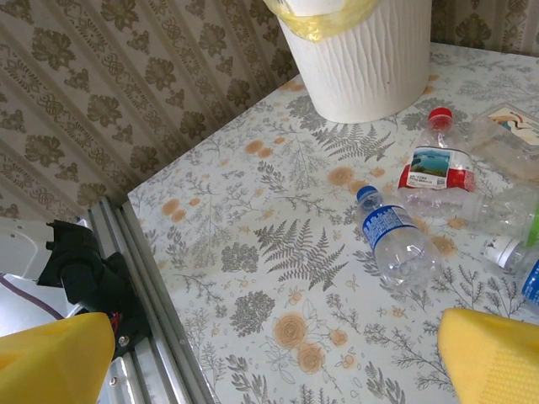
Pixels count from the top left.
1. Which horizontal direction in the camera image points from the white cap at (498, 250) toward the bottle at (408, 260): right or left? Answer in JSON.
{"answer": "left"}
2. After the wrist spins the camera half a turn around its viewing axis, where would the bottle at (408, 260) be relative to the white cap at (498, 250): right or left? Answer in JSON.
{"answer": "right"}
